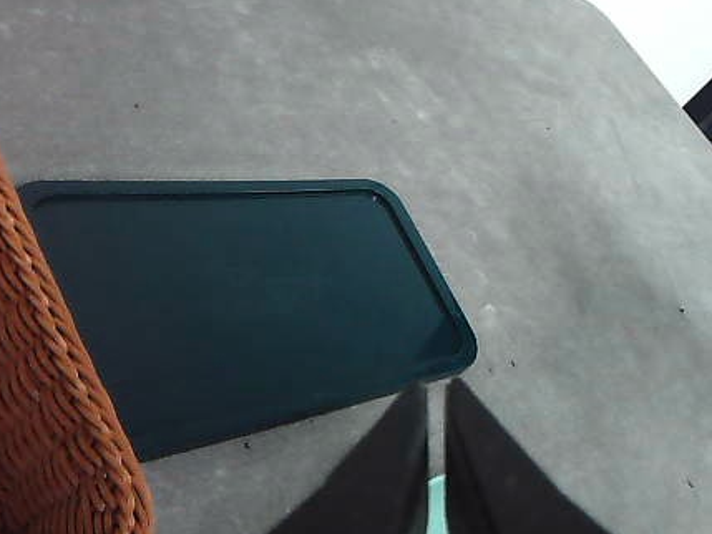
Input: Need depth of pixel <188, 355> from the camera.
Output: Approximately 40.5 cm.
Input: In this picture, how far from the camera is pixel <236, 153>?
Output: Maybe 51.9 cm.
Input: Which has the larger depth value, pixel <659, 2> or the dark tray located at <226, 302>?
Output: Pixel <659, 2> is the farther one.
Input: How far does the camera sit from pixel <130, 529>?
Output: About 28.2 cm from the camera.
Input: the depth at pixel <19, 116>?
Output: It's about 44.9 cm away.
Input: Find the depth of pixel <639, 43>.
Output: Pixel <639, 43> sits about 125.8 cm away.
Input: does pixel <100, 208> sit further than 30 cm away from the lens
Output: yep
